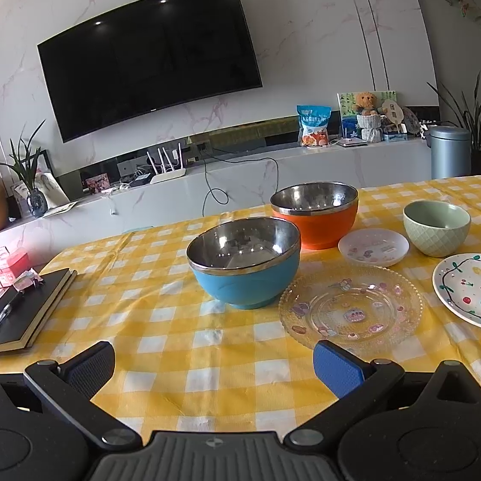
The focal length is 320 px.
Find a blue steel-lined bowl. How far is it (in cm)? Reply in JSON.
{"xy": [244, 273], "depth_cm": 30.9}
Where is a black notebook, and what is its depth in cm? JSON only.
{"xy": [15, 333], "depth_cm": 38.6}
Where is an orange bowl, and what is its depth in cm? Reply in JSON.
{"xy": [322, 218], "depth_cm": 39.7}
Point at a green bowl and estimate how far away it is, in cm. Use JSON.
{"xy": [437, 218], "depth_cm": 37.8}
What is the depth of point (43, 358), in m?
0.364
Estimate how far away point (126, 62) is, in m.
1.506
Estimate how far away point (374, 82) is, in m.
1.536
